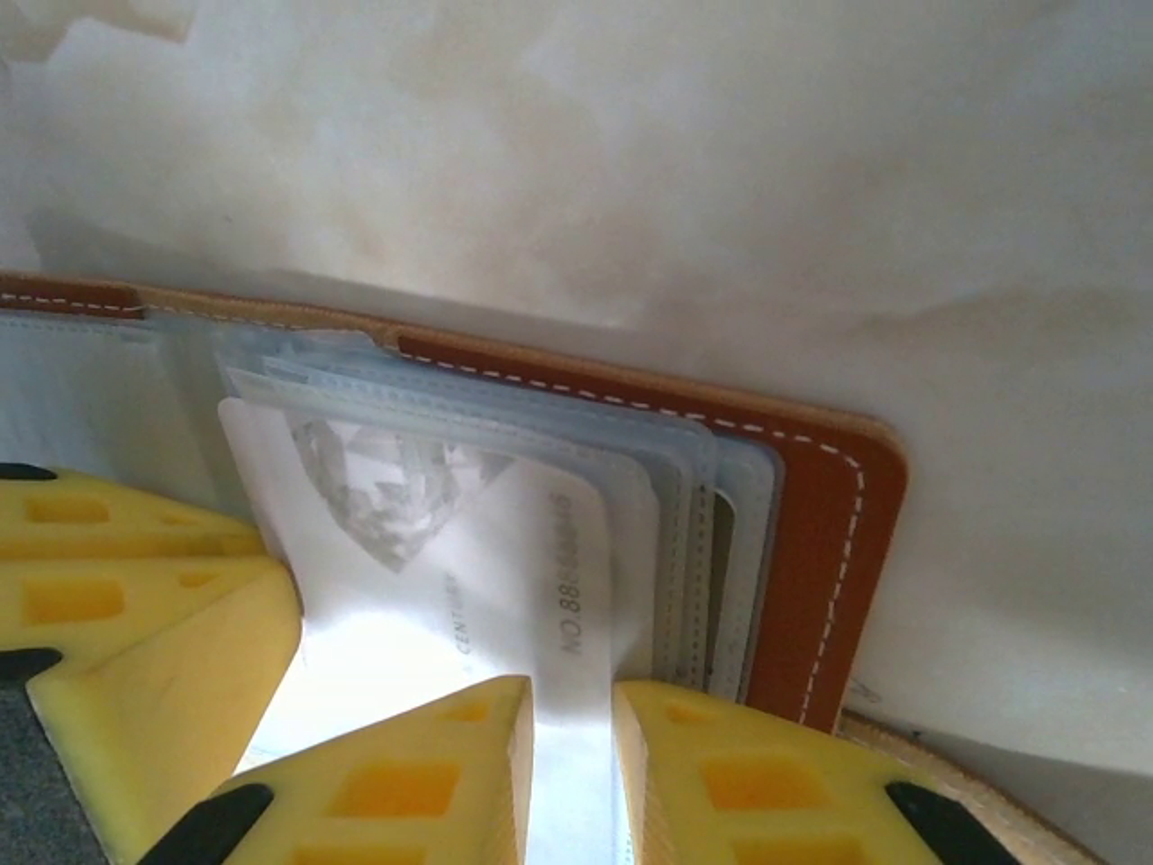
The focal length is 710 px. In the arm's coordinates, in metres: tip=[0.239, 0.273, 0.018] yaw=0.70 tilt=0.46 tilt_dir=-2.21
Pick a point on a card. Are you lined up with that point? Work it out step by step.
Card: pixel (487, 559)
Spot straight below the gripper: (583, 704)
Offset right in the picture ≈ -0.012 m
Offset up in the picture ≈ 0.021 m
Picture right, in the arm's axes = (cos(yaw), sin(yaw)) = (cos(0.70), sin(0.70)) = (0.765, 0.644)
Picture up, in the arm's axes = (-sin(yaw), cos(yaw)) = (-0.644, 0.765)
Move = offset right * picture right + offset up * picture up = -0.012 * (0.765, 0.644) + 0.021 * (-0.644, 0.765) = (-0.023, 0.008) m
Goal = tip + move = (0.239, 0.273) + (-0.023, 0.008) = (0.216, 0.281) m
Length of the move = sqrt((-0.023)^2 + 0.008^2) = 0.024 m
Lined up (within 0.02 m)? 0.024 >= 0.02, so no
